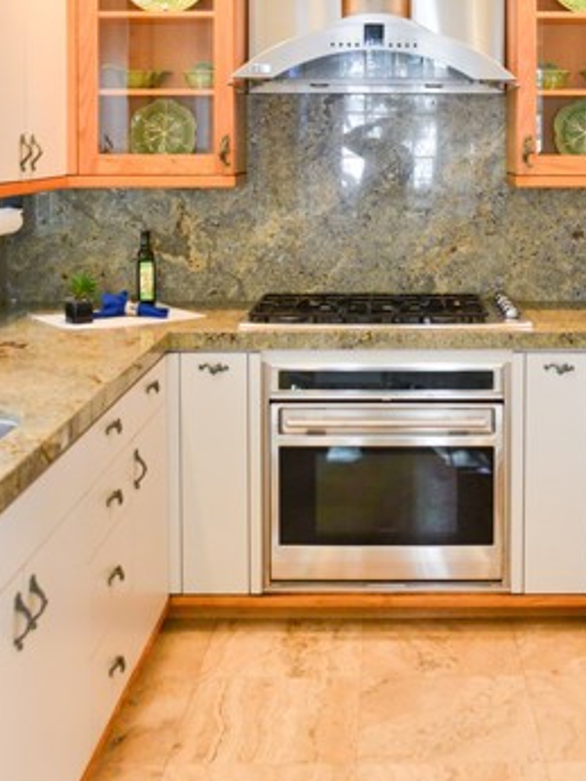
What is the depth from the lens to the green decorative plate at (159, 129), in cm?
375.6
